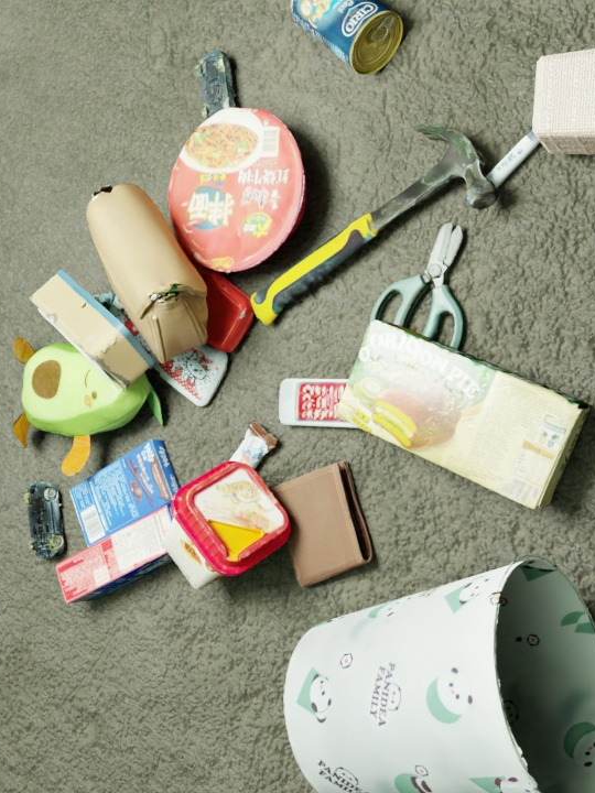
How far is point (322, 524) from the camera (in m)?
1.135
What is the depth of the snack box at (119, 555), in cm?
127.6
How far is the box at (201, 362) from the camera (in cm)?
126.6
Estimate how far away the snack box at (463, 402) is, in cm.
104.0
